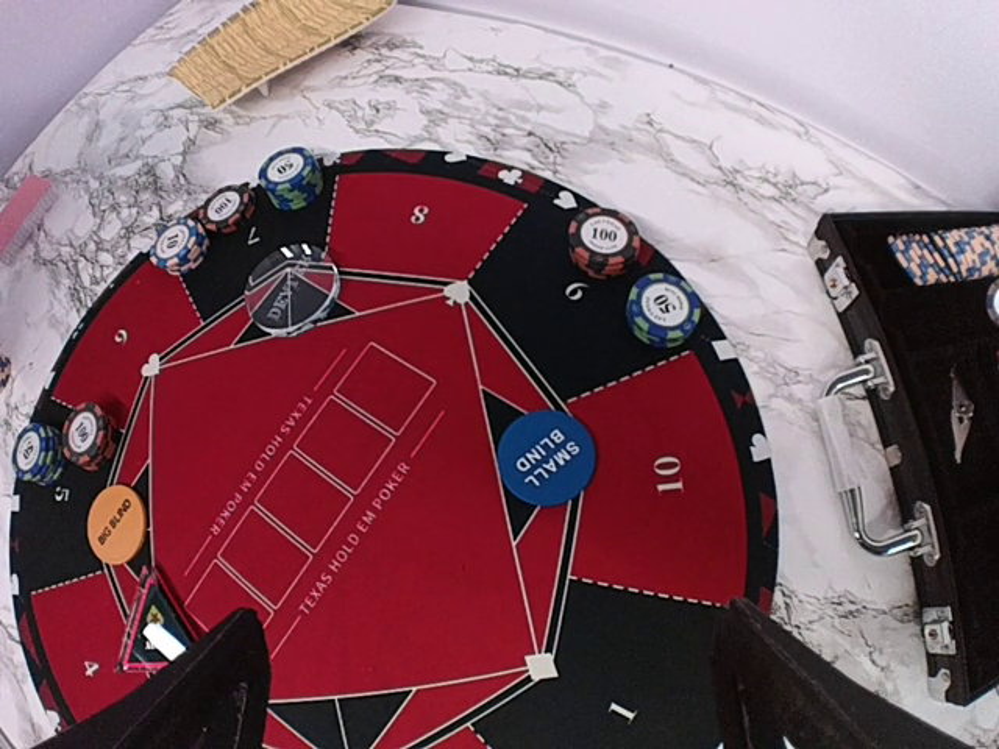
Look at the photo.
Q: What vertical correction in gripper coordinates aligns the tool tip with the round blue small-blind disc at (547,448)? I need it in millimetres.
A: down by 62 mm
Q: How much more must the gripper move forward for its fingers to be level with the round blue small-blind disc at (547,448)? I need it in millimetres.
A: 159 mm
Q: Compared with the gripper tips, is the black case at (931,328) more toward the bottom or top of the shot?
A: top
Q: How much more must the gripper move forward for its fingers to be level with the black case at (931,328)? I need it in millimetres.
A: 179 mm
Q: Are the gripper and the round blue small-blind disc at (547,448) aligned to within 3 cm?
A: no
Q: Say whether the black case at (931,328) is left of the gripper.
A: no
